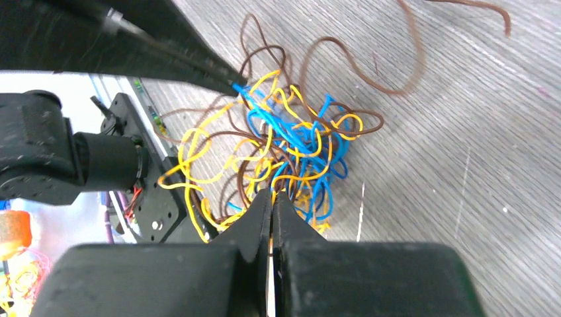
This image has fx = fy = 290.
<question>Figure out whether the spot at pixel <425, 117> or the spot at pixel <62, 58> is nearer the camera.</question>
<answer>The spot at pixel <62, 58></answer>
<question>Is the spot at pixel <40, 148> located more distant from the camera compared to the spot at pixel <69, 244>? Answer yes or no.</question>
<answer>No</answer>
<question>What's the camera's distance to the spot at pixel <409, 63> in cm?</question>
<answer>Around 17.3cm</answer>
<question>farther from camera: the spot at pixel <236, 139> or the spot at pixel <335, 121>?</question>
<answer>The spot at pixel <236, 139></answer>
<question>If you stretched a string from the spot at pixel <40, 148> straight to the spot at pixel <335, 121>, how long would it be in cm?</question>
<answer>Around 23.1cm</answer>
